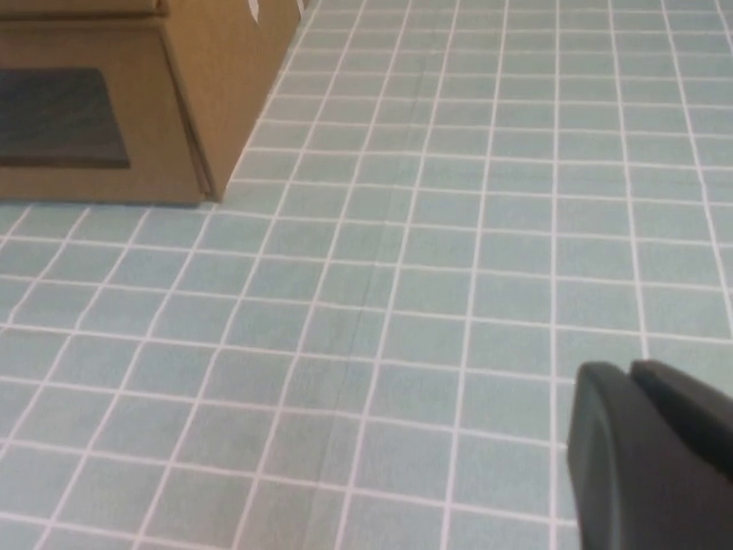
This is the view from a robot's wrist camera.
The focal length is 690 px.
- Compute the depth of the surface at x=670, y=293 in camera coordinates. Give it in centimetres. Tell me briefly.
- Relative to the camera, the surface at x=670, y=293 sits at a depth of 41 centimetres.
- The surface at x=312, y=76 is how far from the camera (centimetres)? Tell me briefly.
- The surface at x=312, y=76 appears at a camera distance of 63 centimetres.
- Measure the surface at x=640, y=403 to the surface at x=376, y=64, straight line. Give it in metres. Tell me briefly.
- The distance from the surface at x=640, y=403 to the surface at x=376, y=64 is 0.58 metres.
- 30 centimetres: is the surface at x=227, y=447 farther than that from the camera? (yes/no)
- Yes
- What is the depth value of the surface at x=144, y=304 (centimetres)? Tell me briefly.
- The distance from the camera to the surface at x=144, y=304 is 44 centimetres.
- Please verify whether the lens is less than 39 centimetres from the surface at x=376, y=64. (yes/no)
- No
